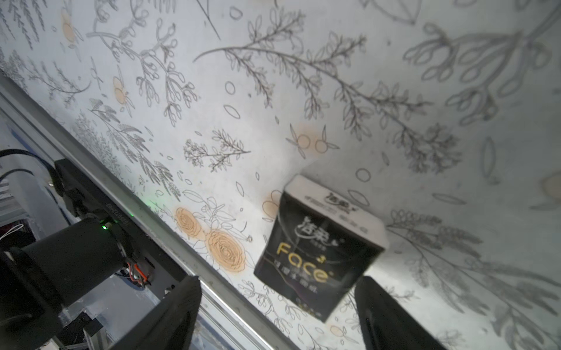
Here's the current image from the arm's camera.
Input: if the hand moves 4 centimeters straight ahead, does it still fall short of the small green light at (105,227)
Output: Yes
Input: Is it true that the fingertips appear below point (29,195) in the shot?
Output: Yes
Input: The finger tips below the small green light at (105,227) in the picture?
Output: Yes
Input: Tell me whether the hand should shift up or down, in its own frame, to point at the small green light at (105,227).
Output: Down
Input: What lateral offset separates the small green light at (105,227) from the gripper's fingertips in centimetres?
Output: Left: 17.8 centimeters
